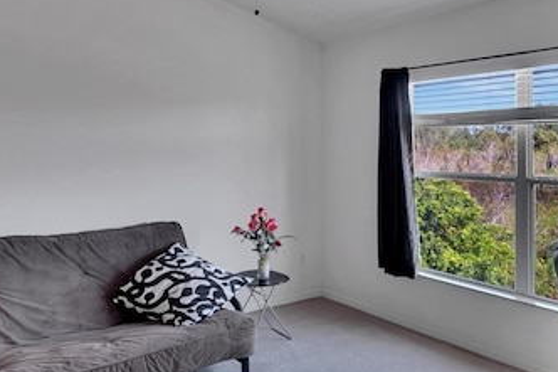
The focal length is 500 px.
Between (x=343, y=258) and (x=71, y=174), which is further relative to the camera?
(x=343, y=258)

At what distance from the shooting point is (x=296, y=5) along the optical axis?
372 centimetres

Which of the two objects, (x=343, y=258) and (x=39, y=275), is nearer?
(x=39, y=275)

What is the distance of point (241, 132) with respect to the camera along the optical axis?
403 centimetres

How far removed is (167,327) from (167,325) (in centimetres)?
4

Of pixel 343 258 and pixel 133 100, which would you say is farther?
pixel 343 258

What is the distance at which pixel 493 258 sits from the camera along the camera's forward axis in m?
3.32

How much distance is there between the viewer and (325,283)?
456 cm

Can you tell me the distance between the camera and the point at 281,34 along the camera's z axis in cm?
421

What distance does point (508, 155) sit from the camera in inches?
125

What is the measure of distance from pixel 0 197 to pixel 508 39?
10.7 ft

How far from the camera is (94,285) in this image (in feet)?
9.69

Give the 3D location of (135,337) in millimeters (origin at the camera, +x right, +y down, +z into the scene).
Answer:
(-729, 766, 2544)

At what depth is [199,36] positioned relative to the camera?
12.4 ft

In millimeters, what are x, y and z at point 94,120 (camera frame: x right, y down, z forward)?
(-1251, -449, 3366)

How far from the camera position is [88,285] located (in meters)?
2.93

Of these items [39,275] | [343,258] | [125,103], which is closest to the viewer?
[39,275]

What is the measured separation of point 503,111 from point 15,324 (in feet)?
10.2

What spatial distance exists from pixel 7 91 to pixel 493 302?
10.9ft

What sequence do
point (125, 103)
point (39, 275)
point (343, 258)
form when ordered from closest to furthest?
point (39, 275) → point (125, 103) → point (343, 258)

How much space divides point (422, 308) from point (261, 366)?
51.7 inches

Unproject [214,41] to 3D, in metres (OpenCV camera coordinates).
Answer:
(-0.51, -1.14, 3.86)

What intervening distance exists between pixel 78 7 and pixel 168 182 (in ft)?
4.39
